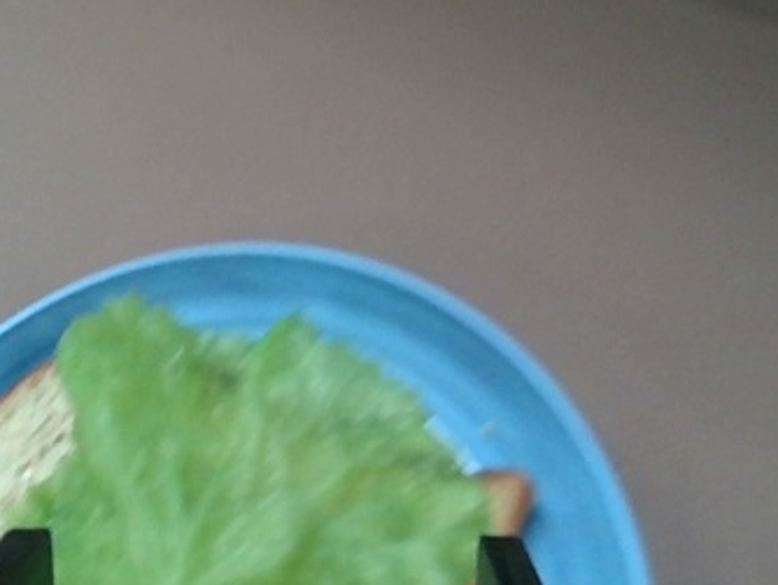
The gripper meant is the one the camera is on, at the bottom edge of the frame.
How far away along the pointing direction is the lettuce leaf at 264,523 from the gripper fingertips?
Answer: 2.7 cm more.
